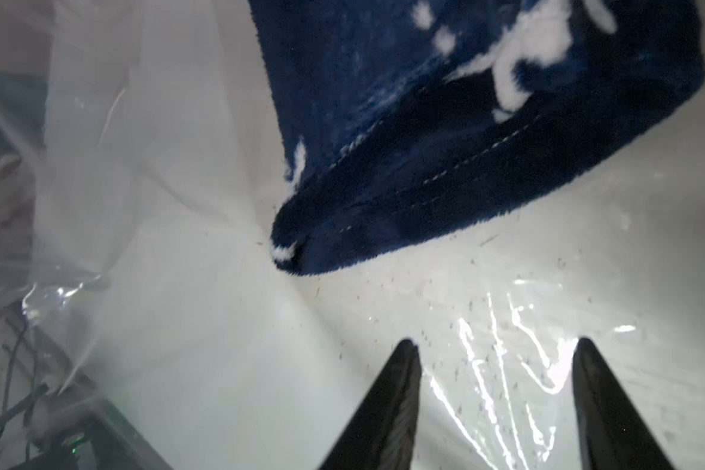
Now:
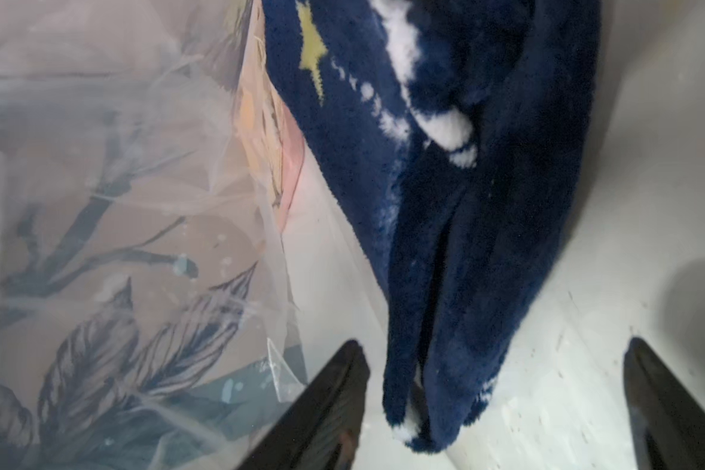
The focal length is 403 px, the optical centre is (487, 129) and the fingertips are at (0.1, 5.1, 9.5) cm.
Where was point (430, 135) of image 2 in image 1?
[499, 94]
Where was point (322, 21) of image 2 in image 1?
out of view
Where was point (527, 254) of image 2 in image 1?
[498, 200]
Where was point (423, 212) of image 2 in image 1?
[435, 125]
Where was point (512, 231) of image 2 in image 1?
[498, 181]
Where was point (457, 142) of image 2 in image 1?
[512, 108]
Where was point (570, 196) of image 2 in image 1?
[557, 187]
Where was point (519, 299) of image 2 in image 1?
[469, 221]
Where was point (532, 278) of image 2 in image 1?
[488, 215]
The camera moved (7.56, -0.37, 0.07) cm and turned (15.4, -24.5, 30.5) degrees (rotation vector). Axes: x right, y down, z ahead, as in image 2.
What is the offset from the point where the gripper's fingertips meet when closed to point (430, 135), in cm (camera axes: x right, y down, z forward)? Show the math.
Same point in image 1: (499, 94)
Lens distortion: small
With the camera's turn undone = (499, 94) rotated by (-15.4, 24.5, -30.5) degrees = (686, 151)
Disparity in x = 686 - 430 = 256 px
Pixels from centre = 686 - 487 = 199 px
Depth = (focal length · move right - pixels from centre · move ahead) / disparity = (403 · 7.56 - 199 · 0.07) / 256 = (3046.68 - 13.93) / 256 = 3032.75 / 256 = 11.8 cm
Right of the camera = (x - centre x) · depth / focal length = (430 - 487) · 11.8 / 403 = -1.7 cm
Down from the camera = (y - centre y) · depth / focal length = (135 - 129) · 11.8 / 403 = 0.2 cm
From the fingertips = (right, down, depth) - fingertips = (-1.7, 0.2, 11.8) - (0.1, 5.1, 9.5) = (-1.8, -4.9, 2.3) cm
Between the fingers? no
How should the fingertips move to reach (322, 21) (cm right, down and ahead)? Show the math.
Same point in image 1: out of view, so can't triangulate
Depth ≈ 23.0 cm
Right of the camera ≈ -9.4 cm
Down from the camera ≈ -5.7 cm
From the fingertips = (right, down, depth) - fingertips = (-9.4, -5.7, 23.0) - (0.1, 5.1, 9.5) = (-9.5, -10.8, 13.5) cm
Between the fingers? no
